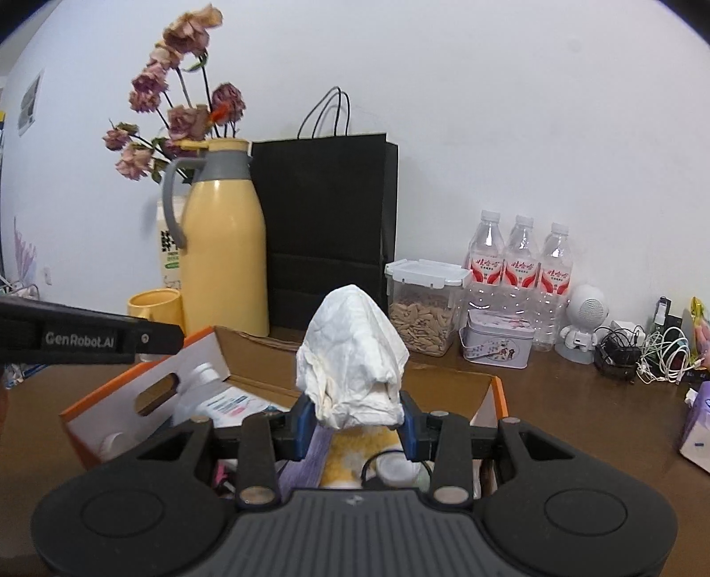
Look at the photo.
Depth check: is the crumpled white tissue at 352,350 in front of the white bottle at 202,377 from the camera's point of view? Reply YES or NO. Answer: YES
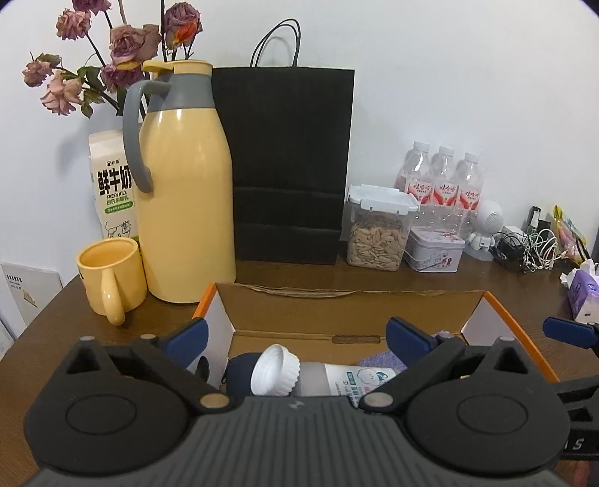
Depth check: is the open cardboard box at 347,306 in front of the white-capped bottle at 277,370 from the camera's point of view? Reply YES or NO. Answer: NO
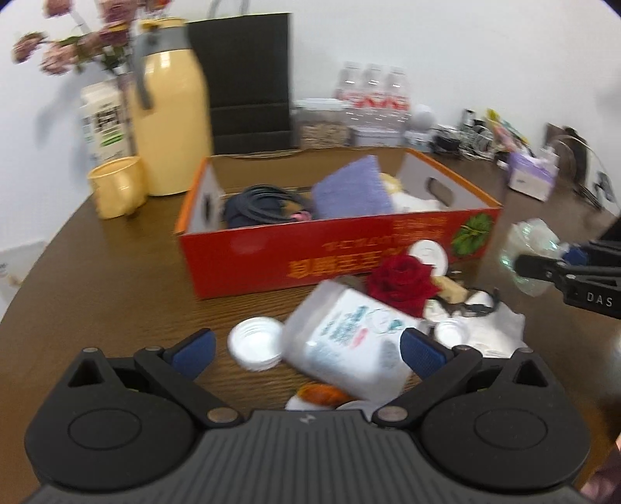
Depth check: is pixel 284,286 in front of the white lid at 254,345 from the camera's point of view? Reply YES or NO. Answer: NO
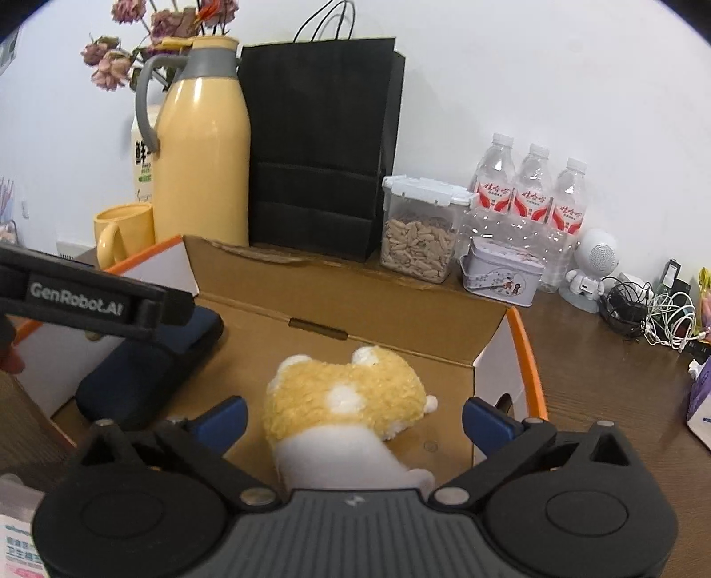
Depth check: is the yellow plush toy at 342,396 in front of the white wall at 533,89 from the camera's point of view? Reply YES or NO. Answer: YES
